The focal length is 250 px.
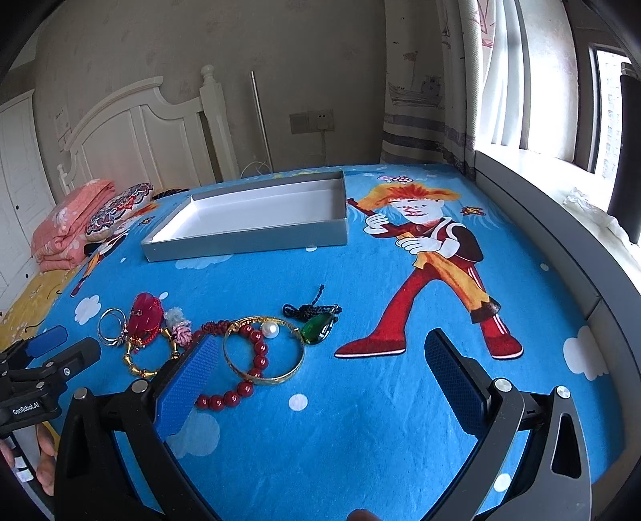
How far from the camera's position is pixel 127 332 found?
7.65 inches

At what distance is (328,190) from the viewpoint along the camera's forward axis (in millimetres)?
395

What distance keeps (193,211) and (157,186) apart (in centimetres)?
91.6

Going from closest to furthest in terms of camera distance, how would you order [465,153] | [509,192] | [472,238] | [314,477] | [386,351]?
[314,477] < [386,351] < [472,238] < [509,192] < [465,153]

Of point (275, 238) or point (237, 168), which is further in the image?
point (237, 168)

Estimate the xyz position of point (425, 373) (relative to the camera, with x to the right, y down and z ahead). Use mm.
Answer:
(71, 75, 148)

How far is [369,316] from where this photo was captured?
0.640 feet

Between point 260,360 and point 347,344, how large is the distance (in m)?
0.065

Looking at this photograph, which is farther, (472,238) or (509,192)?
(509,192)

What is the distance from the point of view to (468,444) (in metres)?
0.101

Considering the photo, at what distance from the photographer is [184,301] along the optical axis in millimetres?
234

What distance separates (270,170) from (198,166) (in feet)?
1.207

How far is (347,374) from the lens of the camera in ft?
0.518

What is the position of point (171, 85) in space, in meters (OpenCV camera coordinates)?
(-0.689, -0.818, 0.744)

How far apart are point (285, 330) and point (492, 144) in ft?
1.847

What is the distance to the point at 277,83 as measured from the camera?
2.552ft

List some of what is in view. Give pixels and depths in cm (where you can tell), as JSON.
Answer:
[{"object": "green pendant", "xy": [317, 329], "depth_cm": 18.4}, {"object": "gold bangle", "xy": [277, 379]}, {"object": "grey window ledge", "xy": [561, 249]}, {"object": "red bead bracelet", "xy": [259, 359]}]

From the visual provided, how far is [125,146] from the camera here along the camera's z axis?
880 millimetres
